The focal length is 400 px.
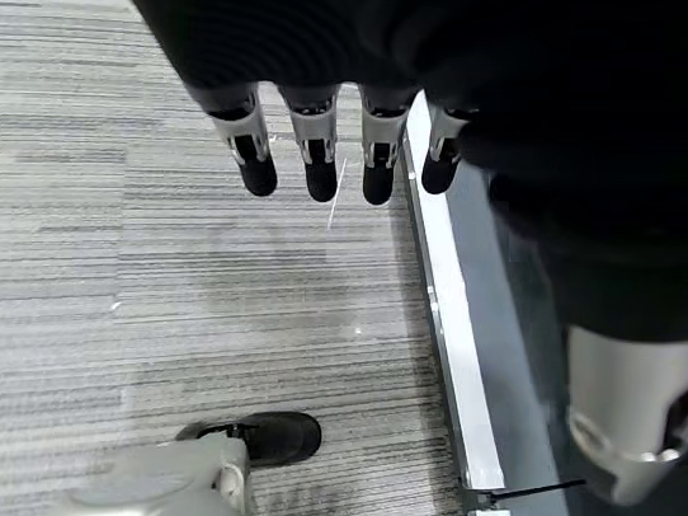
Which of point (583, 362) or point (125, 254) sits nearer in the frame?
point (583, 362)

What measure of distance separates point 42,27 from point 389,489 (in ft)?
3.02

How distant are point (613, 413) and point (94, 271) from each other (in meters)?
0.65

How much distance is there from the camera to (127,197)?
24.83 inches

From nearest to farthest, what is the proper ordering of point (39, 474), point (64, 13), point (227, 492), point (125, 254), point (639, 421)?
point (639, 421) → point (227, 492) → point (39, 474) → point (125, 254) → point (64, 13)

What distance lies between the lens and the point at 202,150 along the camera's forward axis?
2.217ft

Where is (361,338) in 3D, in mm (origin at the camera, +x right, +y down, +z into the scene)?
(26, 120, 585)

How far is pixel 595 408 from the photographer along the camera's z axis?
0.06m

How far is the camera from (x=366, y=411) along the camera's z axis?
0.55 meters

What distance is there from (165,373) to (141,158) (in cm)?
33.6

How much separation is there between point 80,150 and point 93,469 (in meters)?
0.46

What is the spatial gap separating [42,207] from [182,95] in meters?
0.27

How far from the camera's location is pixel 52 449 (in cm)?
49.6

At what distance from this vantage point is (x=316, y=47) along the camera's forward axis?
0.235ft

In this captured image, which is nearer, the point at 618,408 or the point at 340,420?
the point at 618,408

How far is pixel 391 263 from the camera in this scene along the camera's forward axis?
0.64 m

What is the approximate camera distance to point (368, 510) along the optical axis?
0.50m

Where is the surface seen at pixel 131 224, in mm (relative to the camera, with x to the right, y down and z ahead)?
(-308, -47, 616)

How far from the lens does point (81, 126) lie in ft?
2.19

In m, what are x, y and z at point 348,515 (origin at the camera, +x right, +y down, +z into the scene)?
(0.006, 0.333, 0.497)

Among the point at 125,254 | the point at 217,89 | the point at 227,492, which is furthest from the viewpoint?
the point at 125,254

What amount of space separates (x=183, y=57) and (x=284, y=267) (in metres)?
0.54

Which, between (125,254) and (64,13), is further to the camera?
(64,13)
